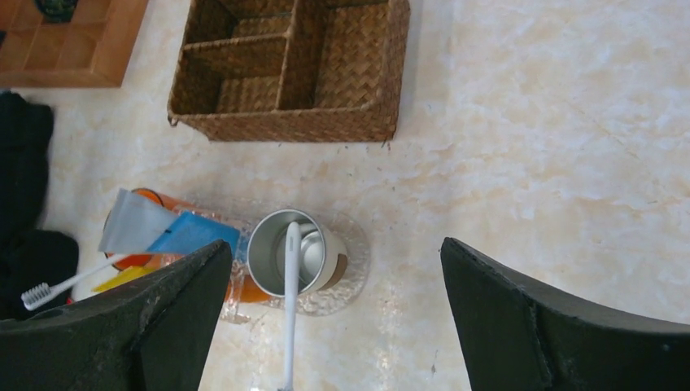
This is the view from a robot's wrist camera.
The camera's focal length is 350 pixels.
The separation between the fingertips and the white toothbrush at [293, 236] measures 194 mm.
